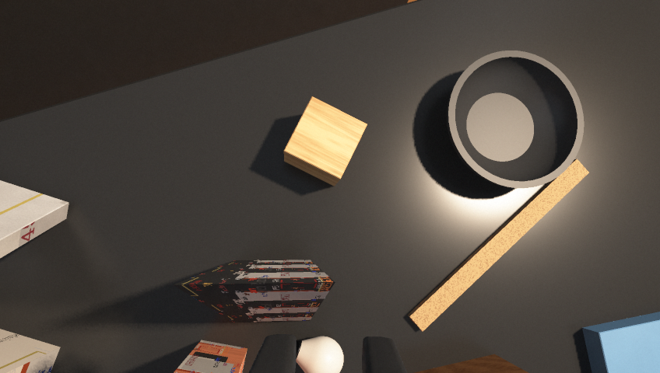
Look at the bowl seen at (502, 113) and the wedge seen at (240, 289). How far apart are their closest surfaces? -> 0.113 metres.
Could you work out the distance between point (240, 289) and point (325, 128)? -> 0.142 metres.
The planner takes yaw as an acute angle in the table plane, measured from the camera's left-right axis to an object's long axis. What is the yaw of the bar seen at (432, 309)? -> 41°.
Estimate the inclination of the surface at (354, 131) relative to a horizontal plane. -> 0°.
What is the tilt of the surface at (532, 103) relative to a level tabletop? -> 36°.
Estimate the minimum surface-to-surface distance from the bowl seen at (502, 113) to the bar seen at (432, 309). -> 0.015 metres.
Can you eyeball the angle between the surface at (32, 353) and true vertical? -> 0°.
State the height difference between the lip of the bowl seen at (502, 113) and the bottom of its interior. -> 0.023 metres.
